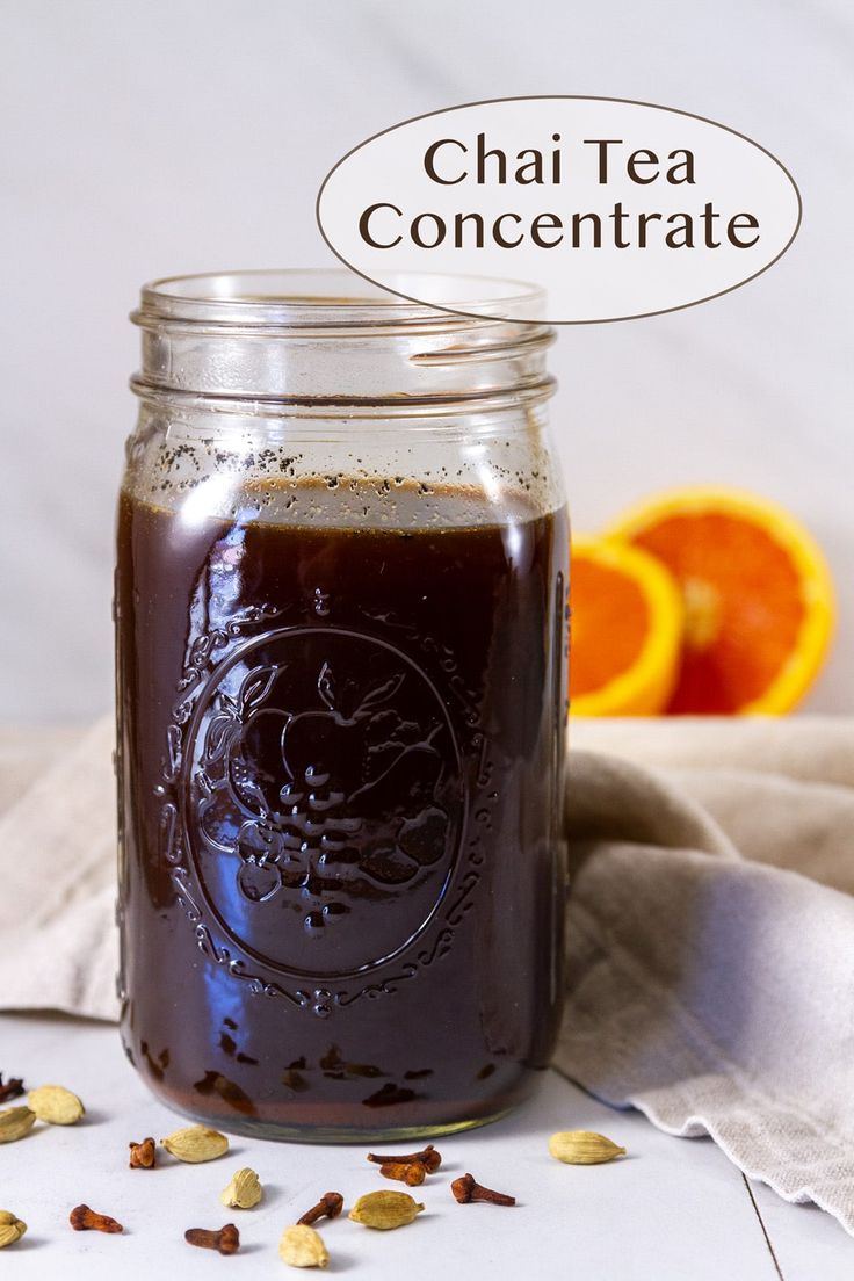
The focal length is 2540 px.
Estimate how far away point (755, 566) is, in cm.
75.7
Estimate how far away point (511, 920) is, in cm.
52.7
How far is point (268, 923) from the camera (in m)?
0.52
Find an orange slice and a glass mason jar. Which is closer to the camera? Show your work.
Orange slice: pixel (738, 599), depth ≈ 76.9 cm
Glass mason jar: pixel (341, 706), depth ≈ 50.1 cm
Comparison: 50.1 < 76.9
Closer to the camera: glass mason jar
